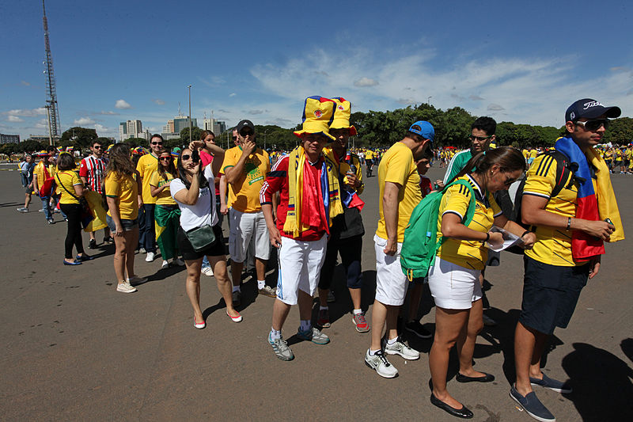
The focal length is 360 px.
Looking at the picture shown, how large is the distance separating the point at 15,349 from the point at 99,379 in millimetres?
1169

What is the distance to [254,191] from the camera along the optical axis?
452 centimetres

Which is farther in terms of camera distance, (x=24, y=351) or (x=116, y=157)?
(x=116, y=157)

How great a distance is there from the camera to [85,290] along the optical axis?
493cm

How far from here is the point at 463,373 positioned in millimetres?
2893

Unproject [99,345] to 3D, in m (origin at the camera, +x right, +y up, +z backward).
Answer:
(-2.10, -1.30, -3.48)

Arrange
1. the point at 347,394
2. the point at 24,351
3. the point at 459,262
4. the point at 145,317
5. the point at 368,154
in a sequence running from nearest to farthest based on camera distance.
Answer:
the point at 459,262
the point at 347,394
the point at 24,351
the point at 145,317
the point at 368,154

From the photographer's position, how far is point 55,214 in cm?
1151

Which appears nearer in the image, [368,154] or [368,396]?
[368,396]

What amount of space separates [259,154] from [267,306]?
195cm

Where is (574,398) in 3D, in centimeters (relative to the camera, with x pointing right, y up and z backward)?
(194, -141, -271)

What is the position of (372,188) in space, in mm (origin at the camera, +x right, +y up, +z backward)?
(2664, 1058, -17172)

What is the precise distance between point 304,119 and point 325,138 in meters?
0.30

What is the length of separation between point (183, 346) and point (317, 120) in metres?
2.49

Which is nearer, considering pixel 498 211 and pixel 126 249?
pixel 498 211

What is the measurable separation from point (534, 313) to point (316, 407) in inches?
67.2

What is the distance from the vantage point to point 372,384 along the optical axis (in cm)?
289

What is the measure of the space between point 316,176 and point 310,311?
1324mm

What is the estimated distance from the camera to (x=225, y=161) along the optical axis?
15.5 feet

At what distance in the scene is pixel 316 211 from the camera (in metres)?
3.11

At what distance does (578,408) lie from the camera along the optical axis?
260 cm

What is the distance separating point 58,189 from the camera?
625 cm

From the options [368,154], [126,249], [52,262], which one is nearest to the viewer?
[126,249]
